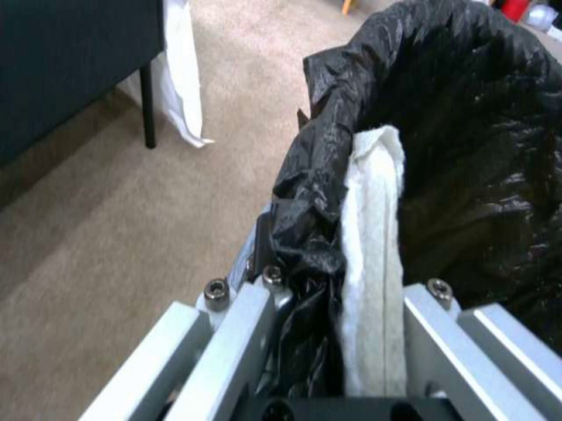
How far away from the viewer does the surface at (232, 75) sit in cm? 98.3 cm
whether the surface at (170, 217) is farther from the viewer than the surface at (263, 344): yes
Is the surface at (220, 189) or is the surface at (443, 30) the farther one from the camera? the surface at (220, 189)
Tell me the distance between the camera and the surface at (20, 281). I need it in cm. 49.1 cm
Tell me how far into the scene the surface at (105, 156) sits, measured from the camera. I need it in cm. 67.1 cm
